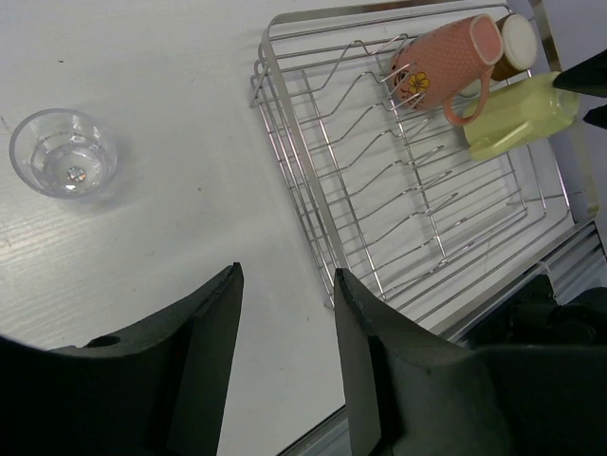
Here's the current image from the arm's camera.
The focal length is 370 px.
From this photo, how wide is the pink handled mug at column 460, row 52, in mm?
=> 96 millimetres
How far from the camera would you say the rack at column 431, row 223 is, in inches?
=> 19.8 inches
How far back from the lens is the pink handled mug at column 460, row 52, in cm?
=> 37.8 centimetres
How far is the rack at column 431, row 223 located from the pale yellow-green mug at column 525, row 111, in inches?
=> 6.8 inches
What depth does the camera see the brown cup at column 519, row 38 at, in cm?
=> 43.5 centimetres
